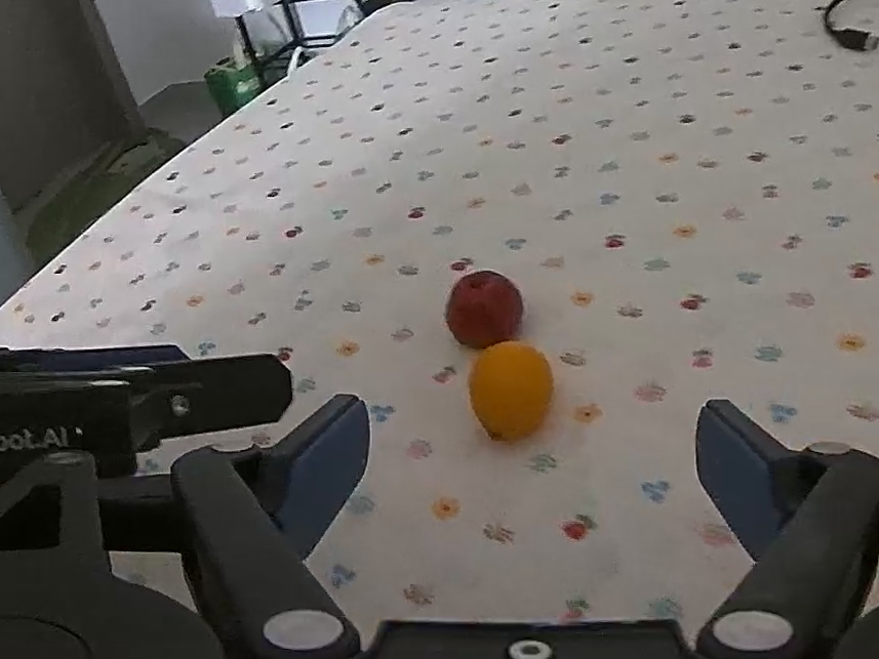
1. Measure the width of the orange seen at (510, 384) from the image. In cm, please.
2.3 cm
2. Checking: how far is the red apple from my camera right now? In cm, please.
23.8 cm
